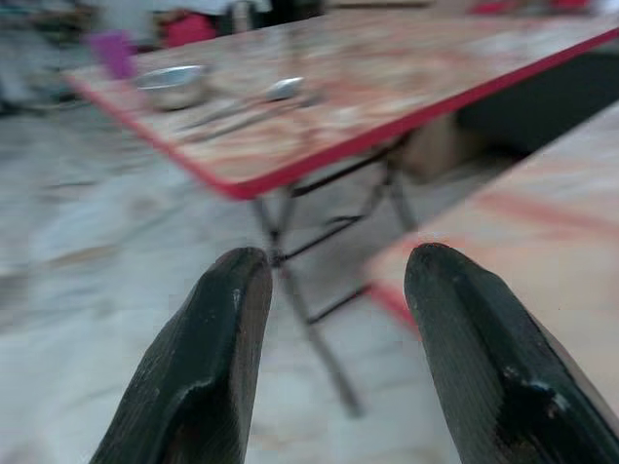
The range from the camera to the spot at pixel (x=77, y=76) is 85 cm.
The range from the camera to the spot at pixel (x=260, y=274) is 9 cm.
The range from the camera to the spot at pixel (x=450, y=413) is 8 cm.
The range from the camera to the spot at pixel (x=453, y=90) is 51 cm.
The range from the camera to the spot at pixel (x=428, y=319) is 9 cm.
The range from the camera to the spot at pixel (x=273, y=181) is 38 cm.
